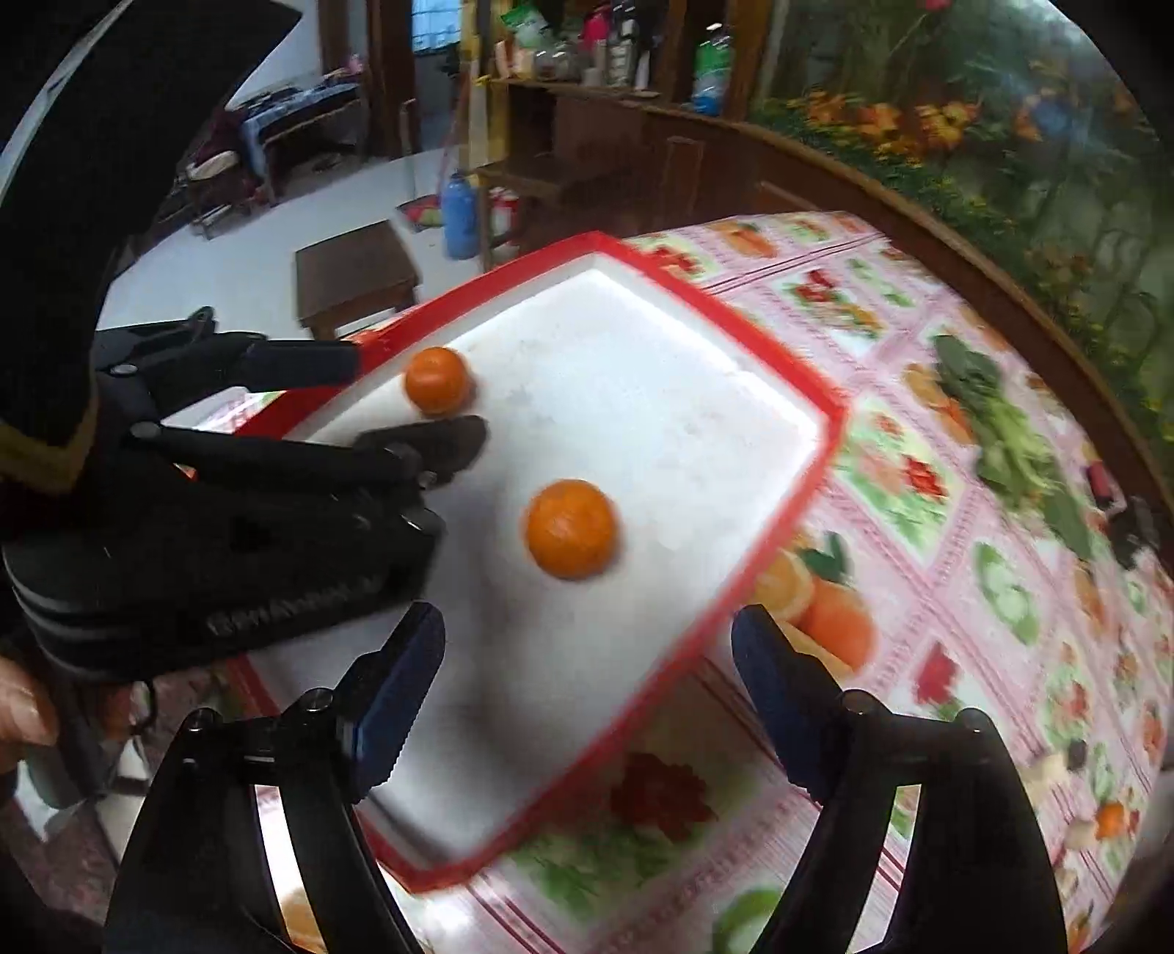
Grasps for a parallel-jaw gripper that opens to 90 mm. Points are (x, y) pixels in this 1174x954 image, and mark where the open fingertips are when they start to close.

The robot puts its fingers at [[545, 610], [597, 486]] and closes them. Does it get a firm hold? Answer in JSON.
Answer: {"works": true}

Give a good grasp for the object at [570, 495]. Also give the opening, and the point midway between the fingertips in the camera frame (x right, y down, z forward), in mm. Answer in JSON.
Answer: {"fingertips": [[498, 529], [637, 554]], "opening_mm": 57, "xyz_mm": [-6, 21, 180]}

